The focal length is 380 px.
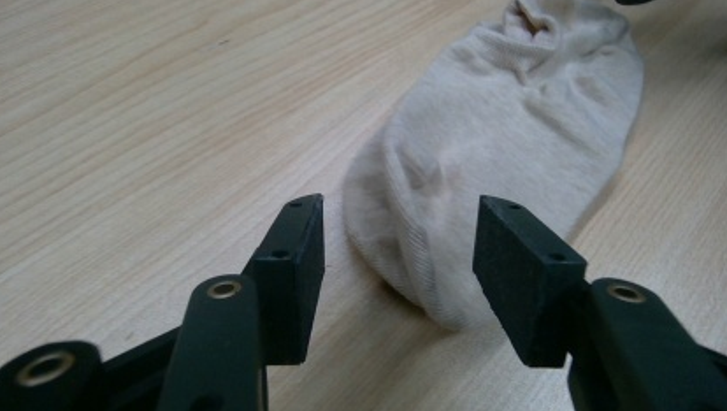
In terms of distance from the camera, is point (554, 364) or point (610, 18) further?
point (610, 18)

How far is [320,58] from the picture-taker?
191 mm

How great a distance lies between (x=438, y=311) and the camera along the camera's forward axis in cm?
11.7

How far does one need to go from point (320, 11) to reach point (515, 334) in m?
0.196

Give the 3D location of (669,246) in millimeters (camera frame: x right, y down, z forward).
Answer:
(118, 16, 146)

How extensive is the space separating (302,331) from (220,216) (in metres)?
0.083

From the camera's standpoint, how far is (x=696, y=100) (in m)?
0.187

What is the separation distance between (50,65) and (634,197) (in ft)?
0.894

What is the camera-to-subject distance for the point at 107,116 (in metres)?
0.168

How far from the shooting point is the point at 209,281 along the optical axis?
7.1 centimetres

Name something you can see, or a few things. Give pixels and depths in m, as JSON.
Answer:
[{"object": "sock", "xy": [508, 143], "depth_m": 0.160}]

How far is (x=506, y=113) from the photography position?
168 mm

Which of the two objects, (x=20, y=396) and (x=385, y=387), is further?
(x=385, y=387)

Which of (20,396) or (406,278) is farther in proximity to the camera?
(406,278)

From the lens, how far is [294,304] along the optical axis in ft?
0.241

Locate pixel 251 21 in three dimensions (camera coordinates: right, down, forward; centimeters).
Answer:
(-6.0, -9.9, 20.4)

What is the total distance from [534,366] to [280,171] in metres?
0.116

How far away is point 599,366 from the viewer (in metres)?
0.060
